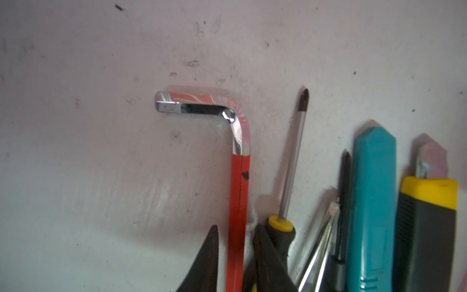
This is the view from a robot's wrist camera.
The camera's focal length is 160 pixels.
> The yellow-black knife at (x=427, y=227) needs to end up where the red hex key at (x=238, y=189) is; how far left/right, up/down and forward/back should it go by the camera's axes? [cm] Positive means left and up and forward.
+12.0, +2.6, -1.1
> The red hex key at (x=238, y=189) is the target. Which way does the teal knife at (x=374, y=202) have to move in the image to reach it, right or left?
left
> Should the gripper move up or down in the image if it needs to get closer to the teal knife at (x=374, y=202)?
up
